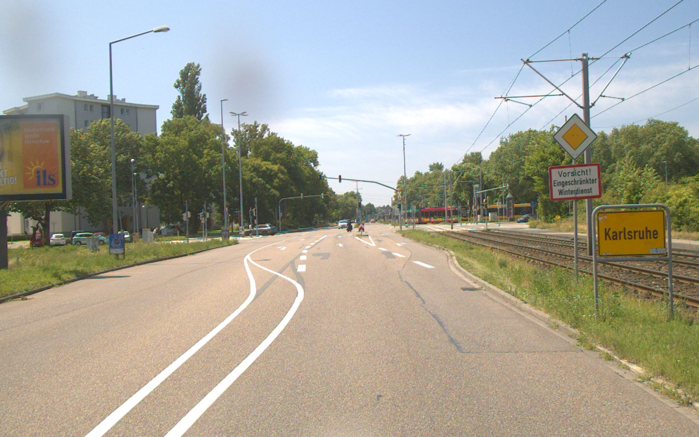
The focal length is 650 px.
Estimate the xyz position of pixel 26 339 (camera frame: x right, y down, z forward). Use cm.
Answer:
(-466, 166, 941)

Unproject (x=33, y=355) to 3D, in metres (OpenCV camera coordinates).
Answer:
(-3.86, 1.60, 7.94)

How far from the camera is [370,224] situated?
59231 millimetres

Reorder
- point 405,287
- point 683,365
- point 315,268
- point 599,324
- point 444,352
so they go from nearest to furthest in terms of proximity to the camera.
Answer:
point 683,365, point 444,352, point 599,324, point 405,287, point 315,268

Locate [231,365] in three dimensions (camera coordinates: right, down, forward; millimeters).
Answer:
(-1260, 1499, 6930)

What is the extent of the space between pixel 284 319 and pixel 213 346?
2.36m

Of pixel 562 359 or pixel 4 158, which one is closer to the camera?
pixel 562 359

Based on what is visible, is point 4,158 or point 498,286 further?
point 4,158

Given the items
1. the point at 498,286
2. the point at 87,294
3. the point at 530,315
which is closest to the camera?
the point at 530,315

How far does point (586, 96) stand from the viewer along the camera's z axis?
24.5 m

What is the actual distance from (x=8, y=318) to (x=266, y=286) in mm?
5527

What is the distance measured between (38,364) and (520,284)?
366 inches

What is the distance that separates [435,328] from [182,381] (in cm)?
425

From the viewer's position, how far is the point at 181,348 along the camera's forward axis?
7.93m

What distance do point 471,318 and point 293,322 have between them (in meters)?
2.76

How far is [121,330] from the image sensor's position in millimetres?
9700

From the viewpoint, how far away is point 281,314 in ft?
35.6

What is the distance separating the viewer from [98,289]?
17714 millimetres

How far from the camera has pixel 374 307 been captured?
11466 mm

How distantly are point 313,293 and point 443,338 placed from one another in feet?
19.5

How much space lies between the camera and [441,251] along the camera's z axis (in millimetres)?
29135

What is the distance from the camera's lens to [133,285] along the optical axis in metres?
18.3

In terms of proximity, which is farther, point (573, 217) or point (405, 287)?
point (573, 217)
